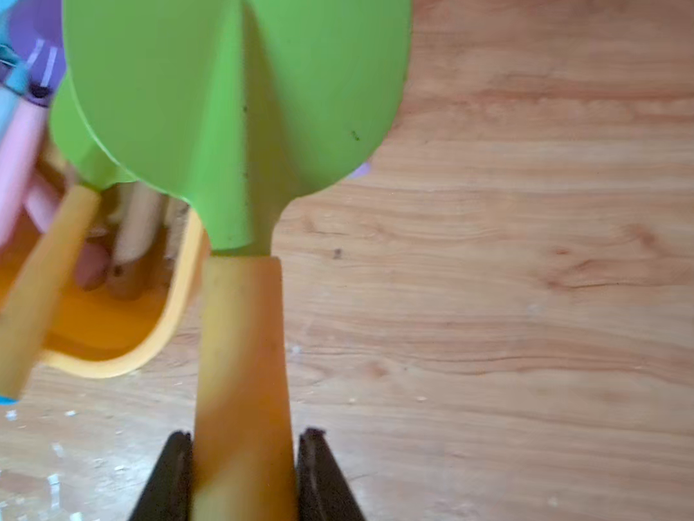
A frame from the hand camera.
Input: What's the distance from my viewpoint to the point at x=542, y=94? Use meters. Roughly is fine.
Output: Approximately 0.24 meters
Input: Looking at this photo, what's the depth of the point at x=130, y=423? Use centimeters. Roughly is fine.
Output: Approximately 27 centimeters
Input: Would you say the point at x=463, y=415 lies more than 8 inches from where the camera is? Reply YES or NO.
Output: YES
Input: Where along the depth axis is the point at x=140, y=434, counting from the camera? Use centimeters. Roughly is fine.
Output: Approximately 27 centimeters
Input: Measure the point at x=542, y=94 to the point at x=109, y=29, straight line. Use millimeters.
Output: Approximately 216 millimeters
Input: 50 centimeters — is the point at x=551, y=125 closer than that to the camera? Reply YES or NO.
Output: YES
